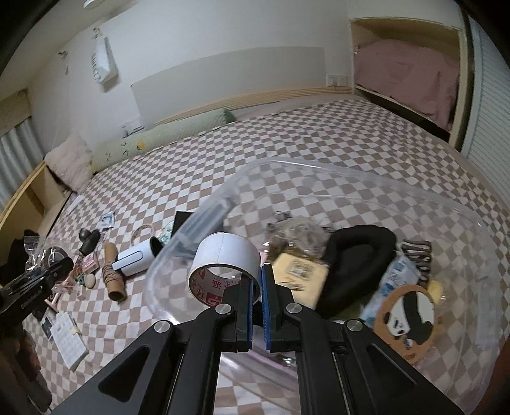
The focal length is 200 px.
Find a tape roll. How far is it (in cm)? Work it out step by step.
Pixel: (229, 252)
Endpoints: (190, 270), (260, 267)
Size in the image = sqrt((260 - 190)^2 + (270 - 267)^2) = 70 px
Physical size: about 4.1 cm
Distance = focal length * physical size / size in the image = 200 * 4.1 / 70 = 11.7 cm
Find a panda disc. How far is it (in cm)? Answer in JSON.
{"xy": [406, 320], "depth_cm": 14.5}
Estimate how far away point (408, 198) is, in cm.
42.4
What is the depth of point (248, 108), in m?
1.040
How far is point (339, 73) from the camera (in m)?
0.947
